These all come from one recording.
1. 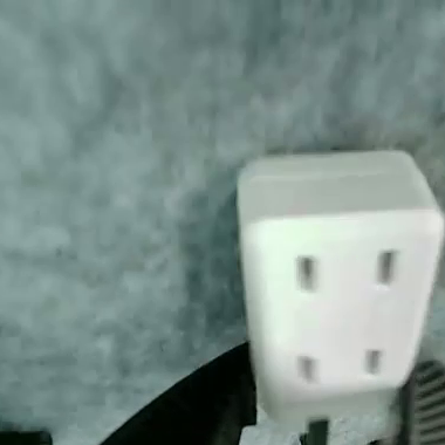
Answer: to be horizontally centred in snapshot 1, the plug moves left.
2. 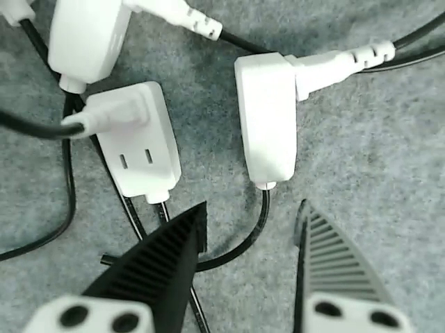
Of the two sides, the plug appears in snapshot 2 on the left.
